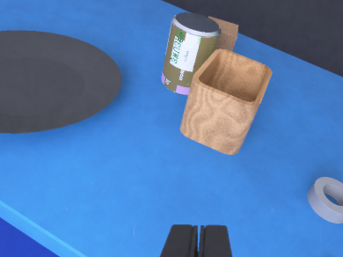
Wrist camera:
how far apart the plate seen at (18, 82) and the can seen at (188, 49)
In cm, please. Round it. About 23 centimetres.
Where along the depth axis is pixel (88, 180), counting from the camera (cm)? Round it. Roughly 34 centimetres from the viewpoint.
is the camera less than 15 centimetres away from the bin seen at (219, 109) no
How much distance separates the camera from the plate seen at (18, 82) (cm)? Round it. Maybe 43 centimetres.
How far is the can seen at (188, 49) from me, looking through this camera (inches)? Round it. The camera is 17 inches from the can seen at (188, 49).
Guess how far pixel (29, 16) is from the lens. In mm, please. 579 millimetres, roughly.
